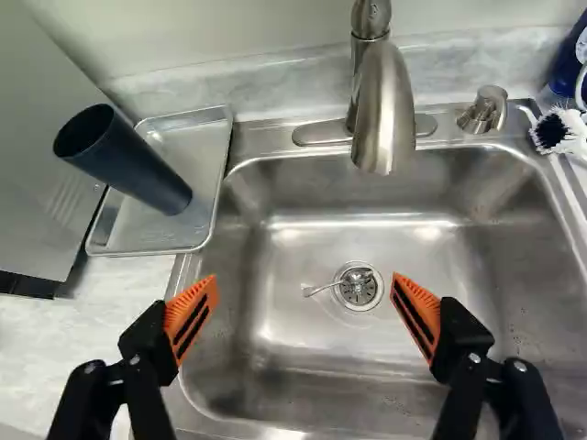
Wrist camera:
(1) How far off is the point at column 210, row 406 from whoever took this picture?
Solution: 0.285 meters
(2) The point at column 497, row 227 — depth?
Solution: 0.431 meters
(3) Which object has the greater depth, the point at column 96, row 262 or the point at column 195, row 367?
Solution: the point at column 96, row 262
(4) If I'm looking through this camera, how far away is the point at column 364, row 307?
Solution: 0.498 meters
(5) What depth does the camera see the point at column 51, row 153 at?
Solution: 0.328 meters
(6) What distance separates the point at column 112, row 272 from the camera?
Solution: 0.377 meters
